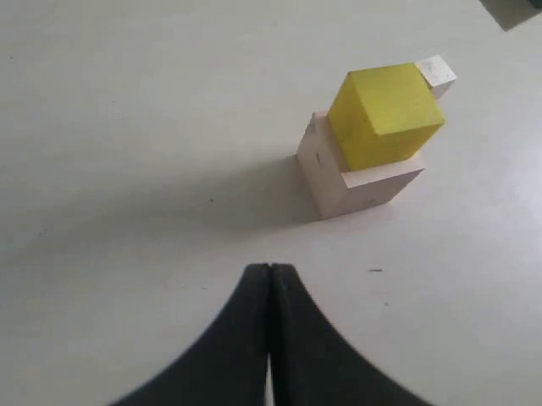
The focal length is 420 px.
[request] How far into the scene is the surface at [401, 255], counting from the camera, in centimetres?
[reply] Approx. 41.2 centimetres.
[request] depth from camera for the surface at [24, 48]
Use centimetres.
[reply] Approx. 45.4 centimetres.
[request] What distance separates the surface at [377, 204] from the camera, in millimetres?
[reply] Approx. 425 millimetres.
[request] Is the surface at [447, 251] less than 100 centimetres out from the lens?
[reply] Yes.
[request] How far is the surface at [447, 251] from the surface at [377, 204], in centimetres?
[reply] Approx. 8.4 centimetres.
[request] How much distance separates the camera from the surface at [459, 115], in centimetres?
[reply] Approx. 50.6 centimetres.
